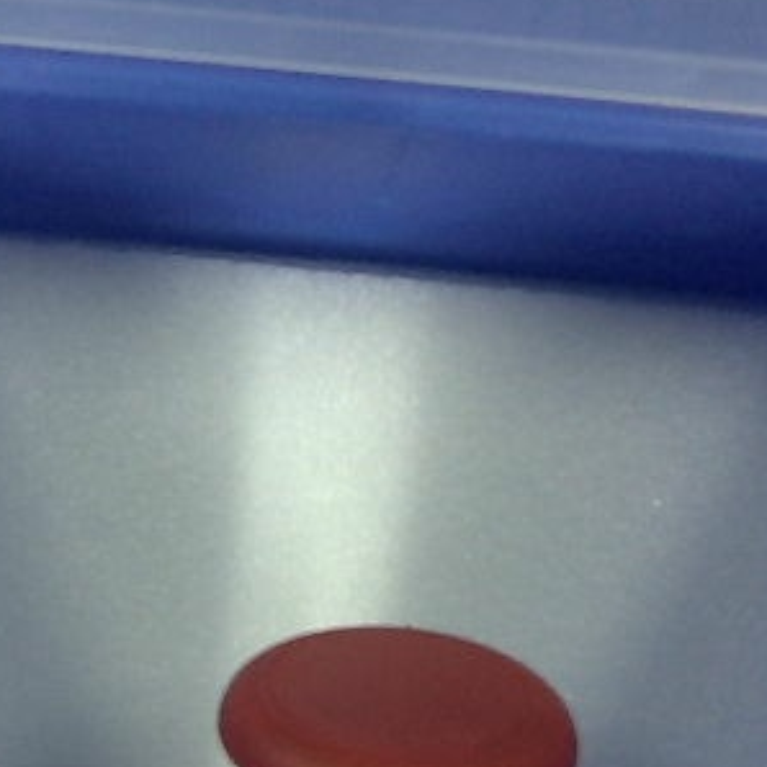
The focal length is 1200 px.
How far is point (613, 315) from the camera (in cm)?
17.7
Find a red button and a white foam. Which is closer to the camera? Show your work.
Red button: pixel (400, 737), depth ≈ 13.5 cm
White foam: pixel (81, 474), depth ≈ 18.2 cm
Comparison: 13.5 < 18.2
Closer to the camera: red button
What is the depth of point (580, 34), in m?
0.139
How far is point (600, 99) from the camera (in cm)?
13.5
